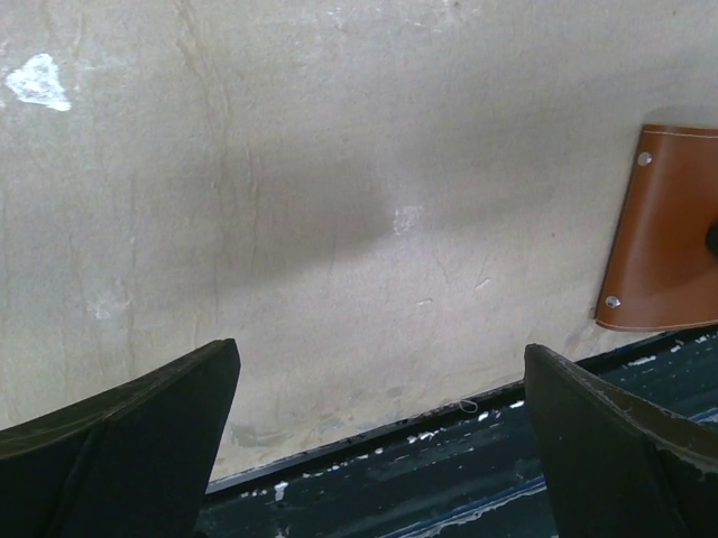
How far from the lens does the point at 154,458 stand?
0.101m

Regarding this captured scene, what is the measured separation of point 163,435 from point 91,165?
0.377 feet

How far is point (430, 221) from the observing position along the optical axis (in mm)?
212

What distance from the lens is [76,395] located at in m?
0.205

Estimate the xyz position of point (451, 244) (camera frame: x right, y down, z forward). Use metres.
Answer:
(0.043, -0.011, 0.218)

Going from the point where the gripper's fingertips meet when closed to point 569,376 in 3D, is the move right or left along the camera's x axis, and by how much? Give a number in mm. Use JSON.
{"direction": "right", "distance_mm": 42}

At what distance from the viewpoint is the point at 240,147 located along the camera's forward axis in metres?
0.185

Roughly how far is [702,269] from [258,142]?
227 millimetres

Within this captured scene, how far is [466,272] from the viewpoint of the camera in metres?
0.224

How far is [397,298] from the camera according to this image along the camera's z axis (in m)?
0.221

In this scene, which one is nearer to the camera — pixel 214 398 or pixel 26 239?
pixel 214 398

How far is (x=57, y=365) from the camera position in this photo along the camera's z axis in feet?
0.655

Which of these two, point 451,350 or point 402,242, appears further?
point 451,350

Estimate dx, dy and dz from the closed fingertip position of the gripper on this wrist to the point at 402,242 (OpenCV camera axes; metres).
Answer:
(0.013, -0.037, 0.064)

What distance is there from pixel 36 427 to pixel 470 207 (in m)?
0.173

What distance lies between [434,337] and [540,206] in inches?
3.17

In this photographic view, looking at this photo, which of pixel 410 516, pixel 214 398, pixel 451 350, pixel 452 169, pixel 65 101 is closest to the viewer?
pixel 214 398

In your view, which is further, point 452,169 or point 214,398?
point 452,169

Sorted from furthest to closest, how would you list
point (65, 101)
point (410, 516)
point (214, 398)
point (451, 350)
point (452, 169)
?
point (410, 516)
point (451, 350)
point (452, 169)
point (65, 101)
point (214, 398)

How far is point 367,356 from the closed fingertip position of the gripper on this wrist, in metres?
0.082

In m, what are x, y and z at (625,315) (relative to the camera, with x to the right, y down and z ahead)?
(0.141, 0.025, 0.241)

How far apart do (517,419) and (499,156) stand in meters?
0.146

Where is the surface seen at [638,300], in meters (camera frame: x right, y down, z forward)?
(0.146, 0.017, 0.237)

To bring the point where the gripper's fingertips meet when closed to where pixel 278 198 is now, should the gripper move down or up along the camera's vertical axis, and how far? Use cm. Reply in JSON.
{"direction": "up", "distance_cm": 5.3}

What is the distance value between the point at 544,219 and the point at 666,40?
0.096 meters

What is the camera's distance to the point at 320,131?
18.9 centimetres

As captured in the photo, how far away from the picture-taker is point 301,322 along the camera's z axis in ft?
0.707
